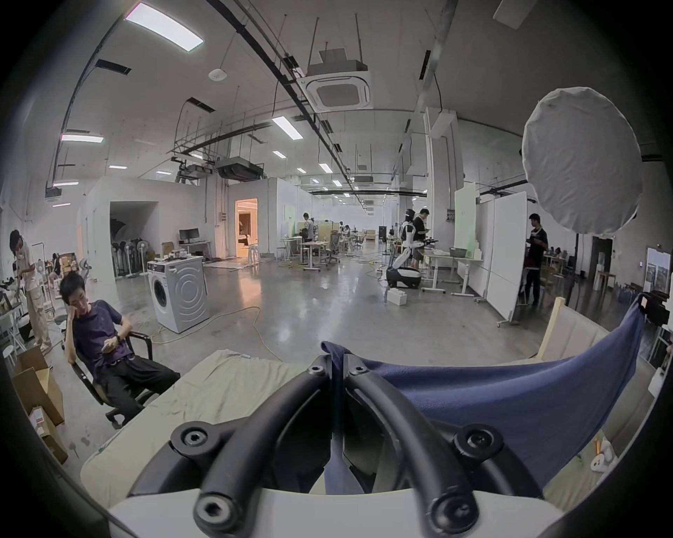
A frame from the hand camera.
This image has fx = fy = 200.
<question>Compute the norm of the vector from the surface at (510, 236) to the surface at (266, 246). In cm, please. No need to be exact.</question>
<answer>691 cm.</answer>
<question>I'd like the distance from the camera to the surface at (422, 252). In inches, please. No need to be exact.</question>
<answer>144 in.</answer>
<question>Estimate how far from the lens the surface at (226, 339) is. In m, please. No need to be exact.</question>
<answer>1.91 m.</answer>
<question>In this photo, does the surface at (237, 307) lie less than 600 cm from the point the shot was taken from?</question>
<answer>Yes.</answer>
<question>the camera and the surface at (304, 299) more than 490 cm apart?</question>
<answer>No.</answer>
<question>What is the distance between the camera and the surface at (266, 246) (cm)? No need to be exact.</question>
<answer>689 cm.</answer>
